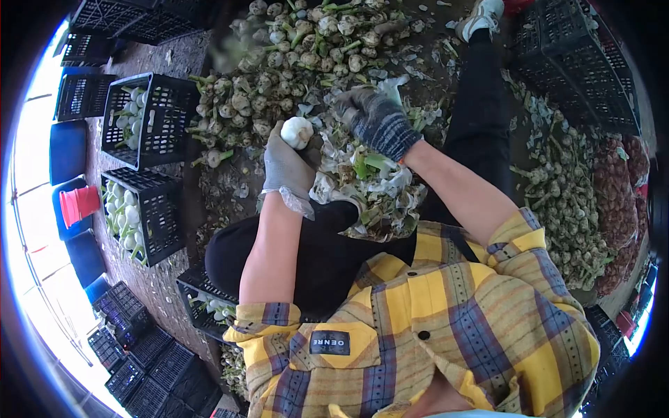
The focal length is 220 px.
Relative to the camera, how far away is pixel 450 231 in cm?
35.3

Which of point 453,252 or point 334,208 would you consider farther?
point 334,208

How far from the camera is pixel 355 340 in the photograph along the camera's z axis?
20.2cm

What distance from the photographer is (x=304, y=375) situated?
175mm

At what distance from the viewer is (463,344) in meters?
0.149

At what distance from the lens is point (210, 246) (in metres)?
0.290

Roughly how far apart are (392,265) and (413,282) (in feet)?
0.288

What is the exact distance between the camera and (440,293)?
21.0 centimetres

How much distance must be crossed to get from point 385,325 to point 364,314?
1.16 inches

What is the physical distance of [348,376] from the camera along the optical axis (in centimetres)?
16.8

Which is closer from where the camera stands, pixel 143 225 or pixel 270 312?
pixel 270 312

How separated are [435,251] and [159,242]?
881 millimetres

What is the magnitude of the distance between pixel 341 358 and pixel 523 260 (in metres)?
0.231

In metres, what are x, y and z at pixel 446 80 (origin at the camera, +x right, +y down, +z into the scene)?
(0.357, -0.408, 0.540)

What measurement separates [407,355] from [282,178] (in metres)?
0.251

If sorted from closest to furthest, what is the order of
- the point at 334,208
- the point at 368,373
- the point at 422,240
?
the point at 368,373, the point at 422,240, the point at 334,208

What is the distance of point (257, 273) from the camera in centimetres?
25.9

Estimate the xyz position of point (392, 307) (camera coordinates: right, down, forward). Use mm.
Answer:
(68, 122, 234)

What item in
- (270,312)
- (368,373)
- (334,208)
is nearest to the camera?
(368,373)

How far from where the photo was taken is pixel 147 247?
1.725 ft

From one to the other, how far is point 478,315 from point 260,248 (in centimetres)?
26.9

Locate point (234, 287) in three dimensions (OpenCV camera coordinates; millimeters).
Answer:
(-161, 128, 297)

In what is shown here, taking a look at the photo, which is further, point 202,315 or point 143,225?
point 202,315
